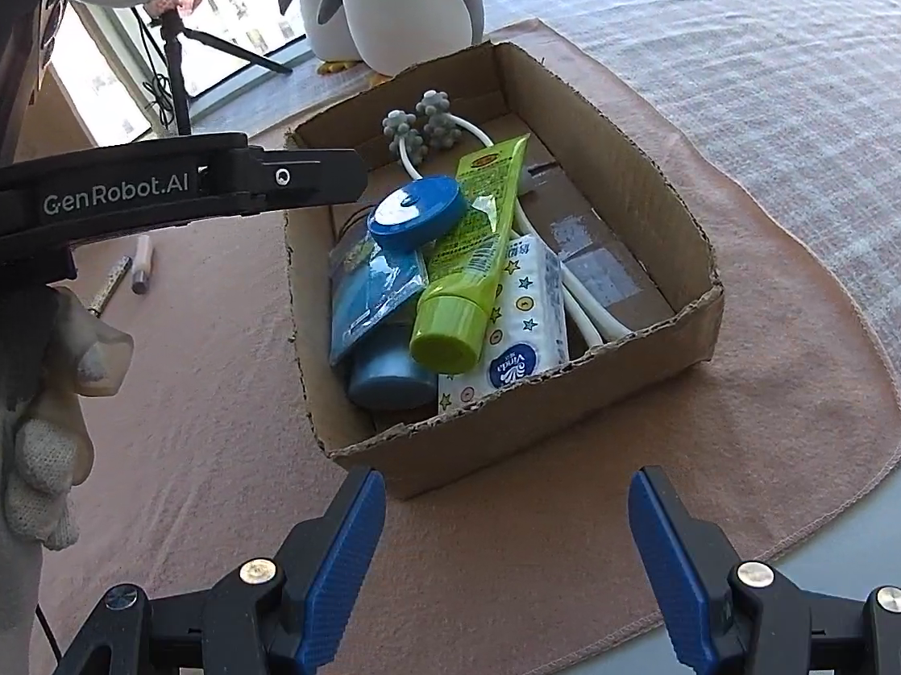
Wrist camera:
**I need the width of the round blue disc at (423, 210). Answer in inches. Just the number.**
1.9

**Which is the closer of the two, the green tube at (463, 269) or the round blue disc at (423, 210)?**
green tube

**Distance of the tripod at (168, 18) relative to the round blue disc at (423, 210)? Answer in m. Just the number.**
0.482

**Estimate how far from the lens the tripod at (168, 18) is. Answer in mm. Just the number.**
373

